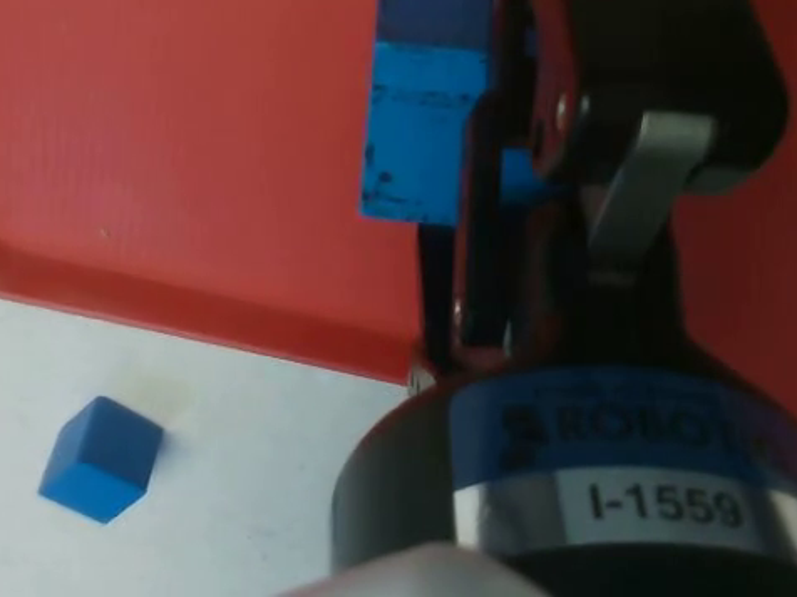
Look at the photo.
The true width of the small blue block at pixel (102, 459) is 0.04 m.
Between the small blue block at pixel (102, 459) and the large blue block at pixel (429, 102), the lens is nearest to the large blue block.
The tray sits 0.28 m from the camera.
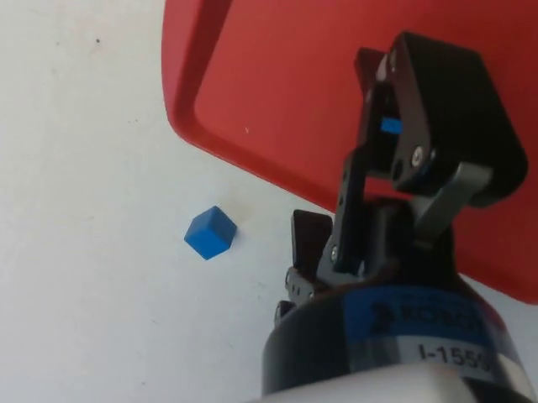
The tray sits 0.37 m from the camera.
